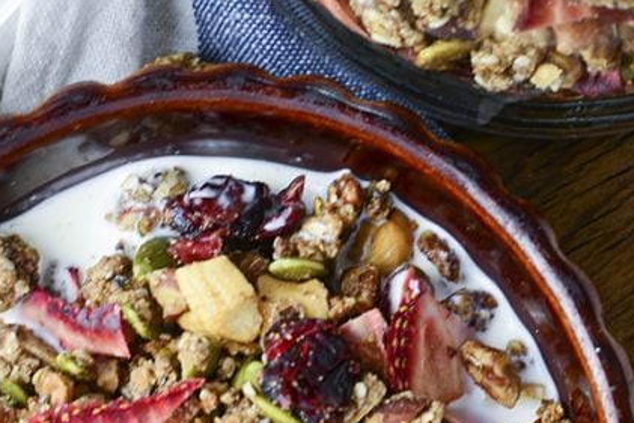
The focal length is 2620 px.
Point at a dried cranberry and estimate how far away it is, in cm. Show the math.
Position in the image: (235, 209)
Opposite edges: (164, 214), (301, 206)
Apparent size = √((301 − 164)² + (214 − 206)²) = 137 px
Actual size ≈ 2.4 cm
Distance = focal length × actual size ÷ apparent size = 2620 × 2.4 ÷ 137 = 45.9 cm
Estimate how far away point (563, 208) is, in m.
0.488
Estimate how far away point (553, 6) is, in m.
0.404
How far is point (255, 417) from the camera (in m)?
0.435
